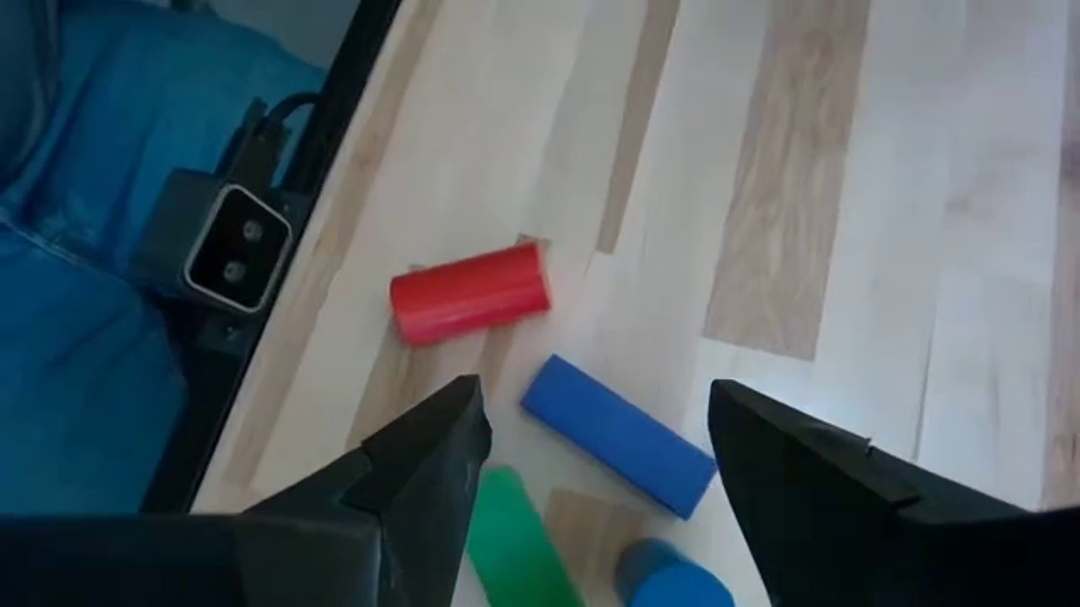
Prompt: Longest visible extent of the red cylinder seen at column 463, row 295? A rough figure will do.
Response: About 2 inches.

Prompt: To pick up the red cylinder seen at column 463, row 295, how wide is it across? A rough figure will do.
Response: About 1 inch.

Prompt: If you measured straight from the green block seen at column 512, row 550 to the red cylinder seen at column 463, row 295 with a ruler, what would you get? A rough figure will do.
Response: About 4 inches.

